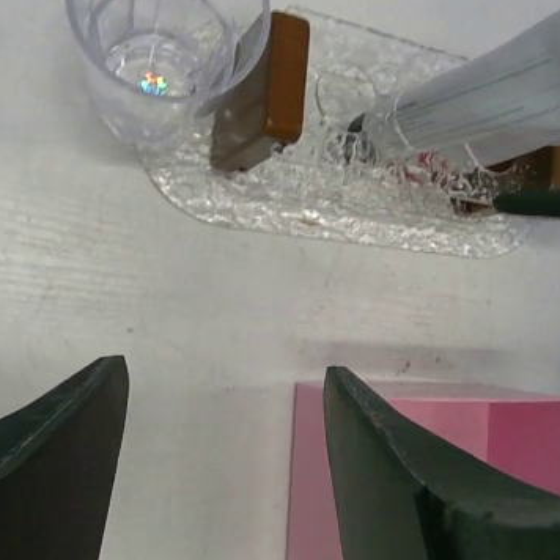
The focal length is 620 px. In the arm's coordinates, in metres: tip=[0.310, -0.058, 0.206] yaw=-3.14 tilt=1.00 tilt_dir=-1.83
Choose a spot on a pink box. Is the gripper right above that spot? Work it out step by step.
Pink box: pixel (521, 431)
Spot straight below the gripper: (101, 356)
Offset right in the image ~ 0.257 m
Offset up in the image ~ -0.046 m
Image right, in the arm's axes = (cos(yaw), sin(yaw)) = (cos(-3.14), sin(-3.14)) = (-1.000, -0.002)
Image up, in the arm's axes = (-sin(yaw), cos(yaw)) = (0.002, -1.000)
Move = offset right * image right + offset up * image up = 0.257 * (-1.000, -0.002) + (-0.046) * (0.002, -1.000) = (-0.257, 0.045) m
Goal = tip + move = (0.310, -0.058) + (-0.257, 0.045) = (0.053, -0.013) m
Length of the move = sqrt((-0.257)**2 + 0.045**2) = 0.261 m
Lined up (within 0.02 m)? 0.261 >= 0.02, so no
